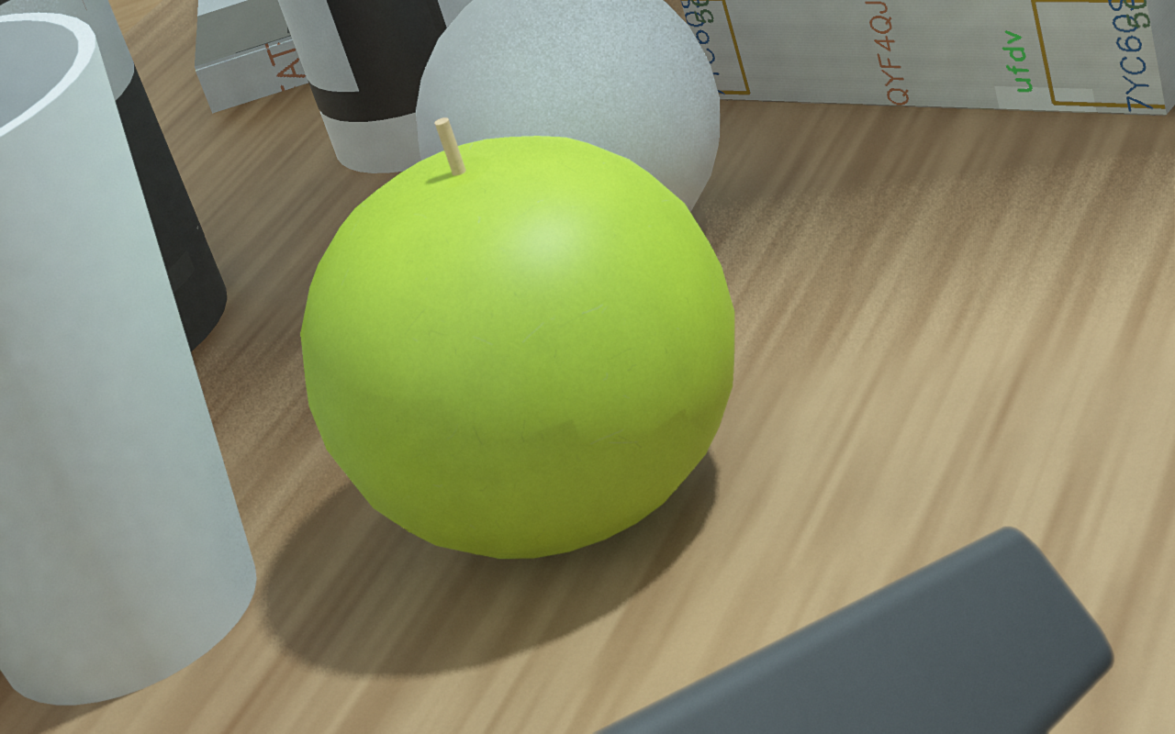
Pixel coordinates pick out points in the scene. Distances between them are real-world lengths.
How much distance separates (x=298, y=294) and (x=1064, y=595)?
0.361m

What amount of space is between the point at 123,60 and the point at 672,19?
0.416 feet

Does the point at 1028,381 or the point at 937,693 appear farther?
the point at 1028,381

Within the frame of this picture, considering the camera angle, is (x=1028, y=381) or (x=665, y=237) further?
(x=1028, y=381)

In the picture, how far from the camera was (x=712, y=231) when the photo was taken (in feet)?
1.748

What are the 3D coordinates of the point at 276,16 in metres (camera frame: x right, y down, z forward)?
(-0.090, -0.102, 0.692)

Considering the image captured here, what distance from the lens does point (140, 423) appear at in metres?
0.420

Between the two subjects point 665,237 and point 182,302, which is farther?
point 182,302

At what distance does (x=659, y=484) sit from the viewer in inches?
16.46

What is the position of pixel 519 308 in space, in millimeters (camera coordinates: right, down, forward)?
(-11, -10, 396)

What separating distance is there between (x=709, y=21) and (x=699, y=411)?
0.611 feet

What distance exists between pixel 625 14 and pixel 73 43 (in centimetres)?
12.7

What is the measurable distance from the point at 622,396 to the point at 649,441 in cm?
1.1

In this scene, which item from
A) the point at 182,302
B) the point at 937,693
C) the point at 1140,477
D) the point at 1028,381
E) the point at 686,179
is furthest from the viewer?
the point at 182,302

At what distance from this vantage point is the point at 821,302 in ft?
1.615

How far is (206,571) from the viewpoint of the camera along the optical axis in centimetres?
44.1

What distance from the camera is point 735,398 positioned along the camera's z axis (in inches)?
18.49

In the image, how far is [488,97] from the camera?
1.619ft

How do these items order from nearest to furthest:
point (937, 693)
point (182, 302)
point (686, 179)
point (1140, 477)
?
point (937, 693)
point (1140, 477)
point (686, 179)
point (182, 302)

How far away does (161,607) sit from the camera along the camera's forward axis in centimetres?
43.5

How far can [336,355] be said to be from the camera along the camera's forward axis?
41.1 centimetres

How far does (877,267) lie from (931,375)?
0.156ft

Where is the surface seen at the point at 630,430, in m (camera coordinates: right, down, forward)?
(0.007, 0.011, 0.405)
